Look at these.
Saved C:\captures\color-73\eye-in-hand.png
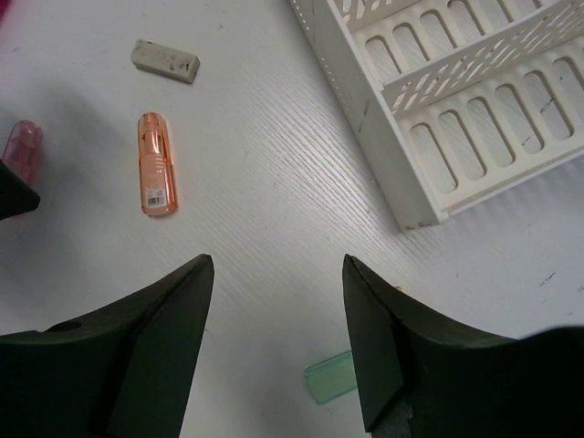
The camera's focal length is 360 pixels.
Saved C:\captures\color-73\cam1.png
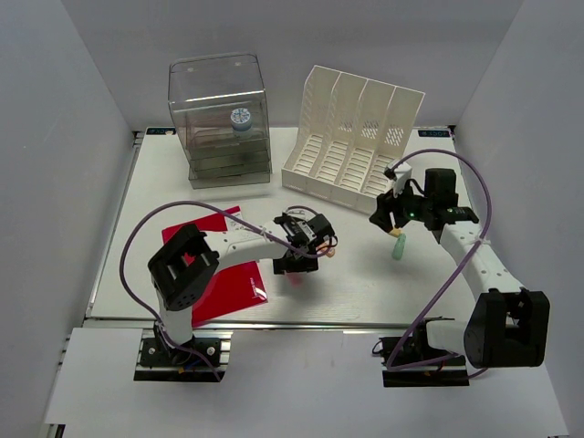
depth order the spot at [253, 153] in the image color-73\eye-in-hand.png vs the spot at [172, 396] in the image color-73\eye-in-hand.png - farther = spot at [253, 153] in the image color-73\eye-in-hand.png
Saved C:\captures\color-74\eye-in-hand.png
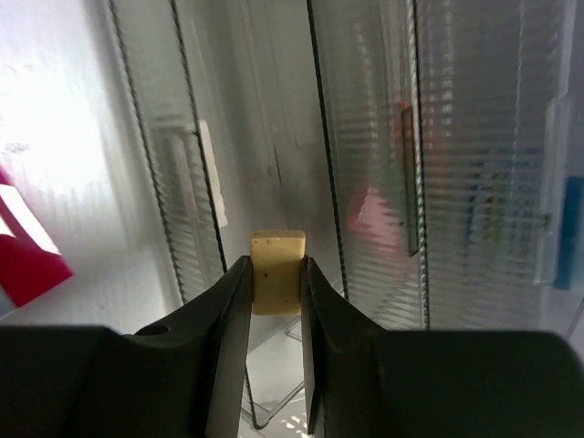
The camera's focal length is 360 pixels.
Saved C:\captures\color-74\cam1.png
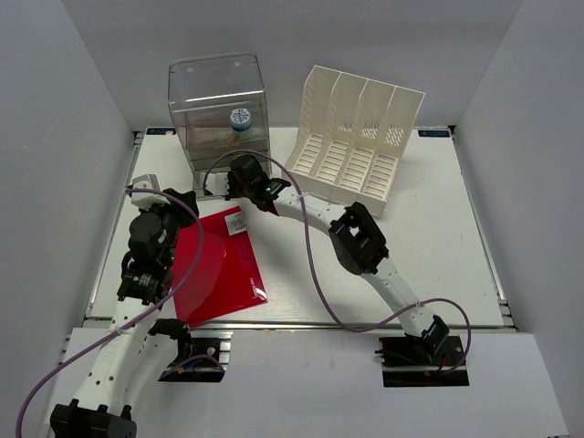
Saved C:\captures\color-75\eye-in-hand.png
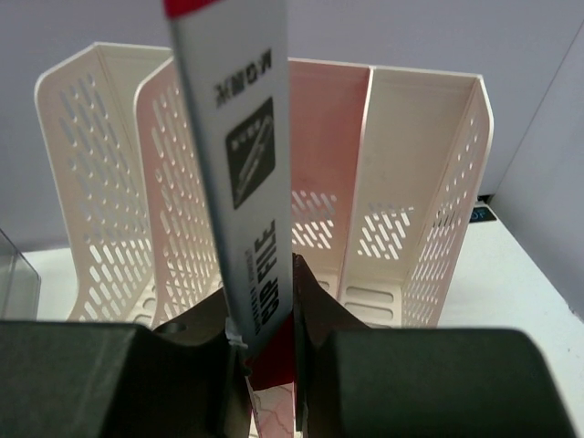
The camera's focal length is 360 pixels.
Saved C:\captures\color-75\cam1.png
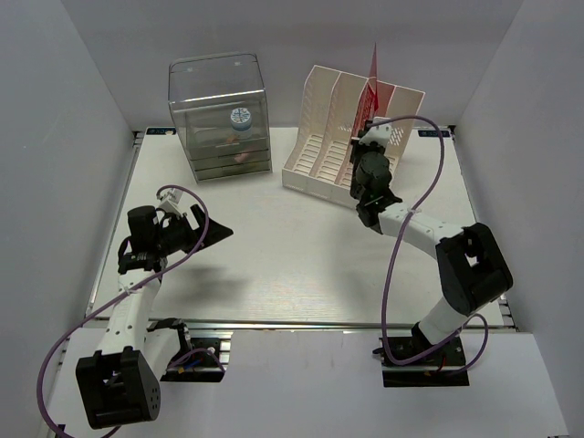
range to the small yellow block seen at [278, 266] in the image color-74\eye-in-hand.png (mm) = 139
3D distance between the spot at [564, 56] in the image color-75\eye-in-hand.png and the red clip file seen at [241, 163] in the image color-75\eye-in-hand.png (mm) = 557
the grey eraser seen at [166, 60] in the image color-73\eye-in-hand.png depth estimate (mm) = 293
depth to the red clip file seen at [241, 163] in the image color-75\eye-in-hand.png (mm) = 57
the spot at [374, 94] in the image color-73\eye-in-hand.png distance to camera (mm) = 196
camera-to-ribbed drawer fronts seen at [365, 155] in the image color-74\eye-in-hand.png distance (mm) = 179
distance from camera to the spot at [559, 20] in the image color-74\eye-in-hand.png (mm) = 114
